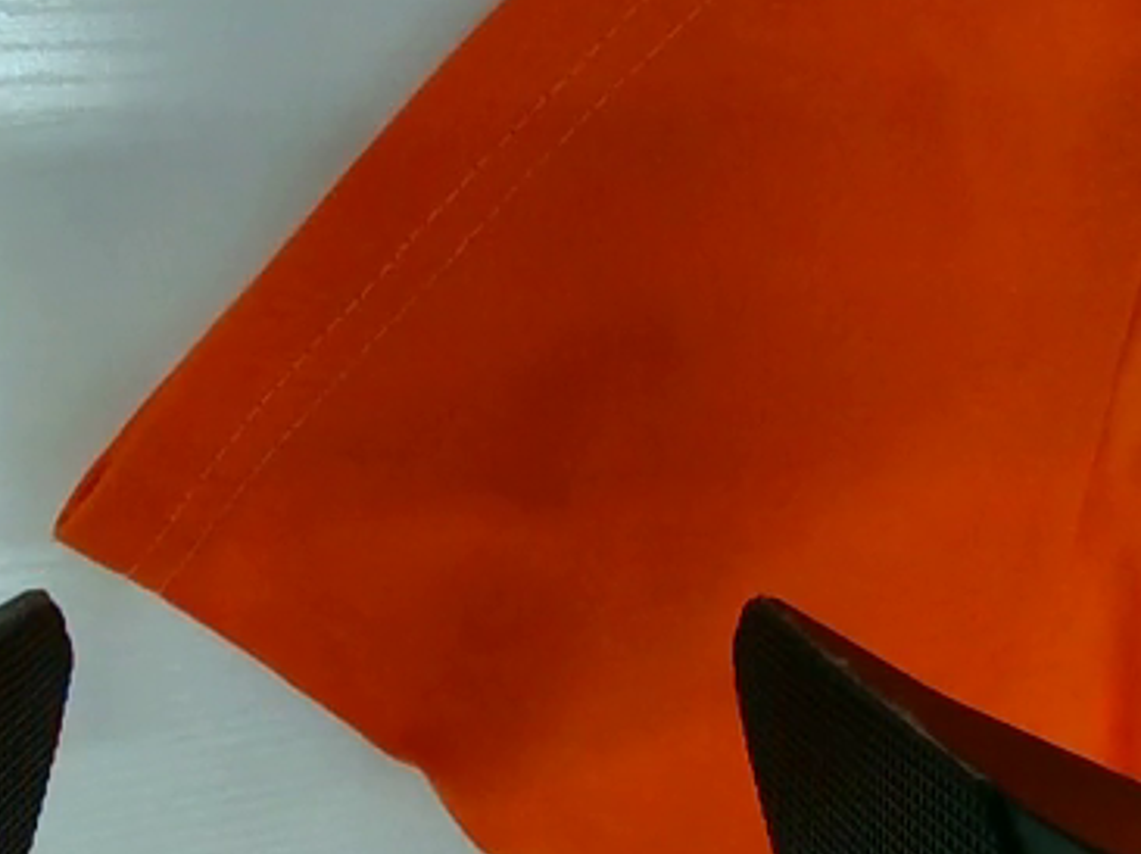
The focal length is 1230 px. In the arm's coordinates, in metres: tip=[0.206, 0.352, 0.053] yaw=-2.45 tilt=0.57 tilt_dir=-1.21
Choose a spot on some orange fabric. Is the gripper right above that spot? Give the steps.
Orange fabric: at (893, 241)
Where the gripper would land: (347, 511)
Gap right in the image ≈ 0.084 m
Gap up in the image ≈ 0.038 m
Image right, in the arm's axes = (cos(yaw), sin(yaw)) = (cos(-2.45), sin(-2.45)) = (-0.770, -0.638)
Image up, in the arm's axes = (-sin(yaw), cos(yaw)) = (0.638, -0.770)
Move = gap right · image right + gap up · image up = 0.084 · (-0.770, -0.638) + 0.038 · (0.638, -0.770) = (-0.040, -0.083) m
New position = tip + move = (0.206, 0.352) + (-0.040, -0.083) = (0.166, 0.269) m
Length of the move = √((-0.040)² + (-0.083)²) = 0.092 m
Lined up (within 0.02 m)? 0.092 ≥ 0.02, so no
